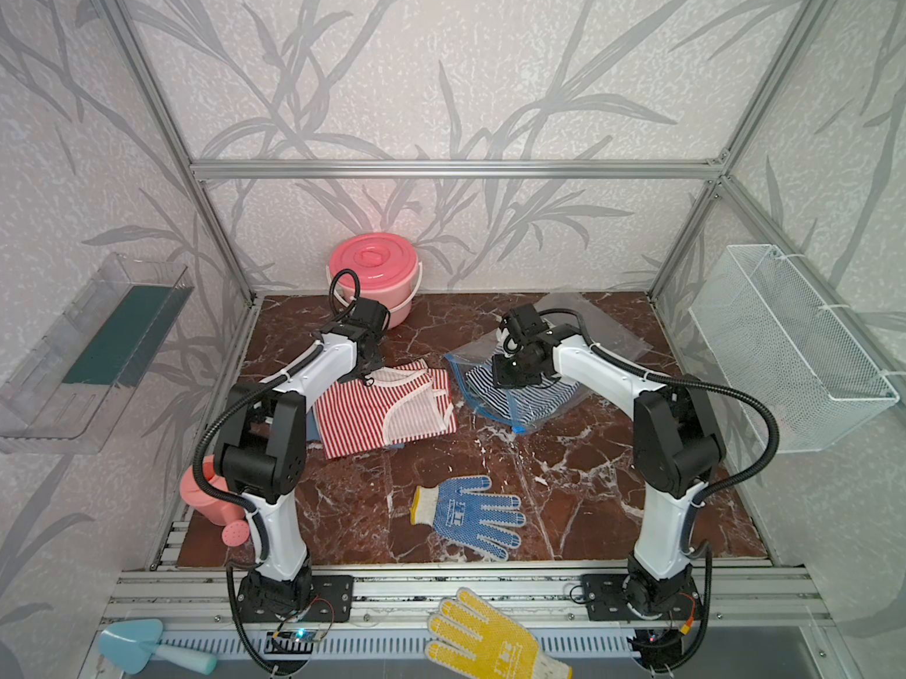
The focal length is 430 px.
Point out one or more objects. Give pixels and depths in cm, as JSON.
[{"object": "yellow dotted work glove", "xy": [500, 643], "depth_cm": 70.6}, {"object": "blue dotted work glove", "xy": [459, 510], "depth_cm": 84.6}, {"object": "white wire mesh basket", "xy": [818, 385], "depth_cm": 61.5}]
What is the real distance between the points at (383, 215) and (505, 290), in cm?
41.9
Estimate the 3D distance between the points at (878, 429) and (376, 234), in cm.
104.0
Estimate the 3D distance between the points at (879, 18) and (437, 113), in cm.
71.3
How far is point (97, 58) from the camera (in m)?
0.723
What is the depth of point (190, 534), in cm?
83.2
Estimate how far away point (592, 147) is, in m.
0.950
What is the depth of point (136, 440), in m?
0.833
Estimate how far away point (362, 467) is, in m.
0.906
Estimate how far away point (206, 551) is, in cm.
80.8
